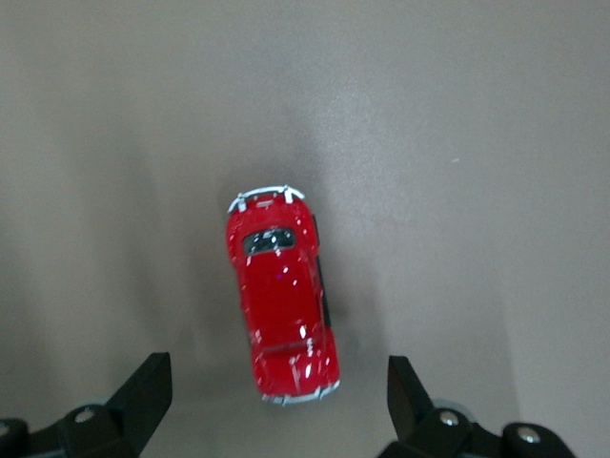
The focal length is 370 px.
**So how far away from us is the toy at x=281, y=305 in this picture in cm? Round it. Spell it out.**
sixteen centimetres

**How far from the camera would you say the spot at x=333, y=368 is in cm? Round it. Spell it out.**
seventeen centimetres

**Quick one: depth of the spot at x=179, y=214 in cm? Round it. Spell it out.**
twenty centimetres

**What is the distance between the camera and the spot at x=278, y=367 in cm? Round it. Spell it out.**
seventeen centimetres

**Are the camera and the spot at x=10, y=202 less than 32 centimetres apart? Write 1 for yes and 0 for no.**
1

**What's the depth to the spot at x=426, y=188 in cm? Round it. Spell it out.**
twenty centimetres

**Estimate the distance from the camera to the spot at x=293, y=62. (in cm) Round it. Spell it out.**
nineteen centimetres

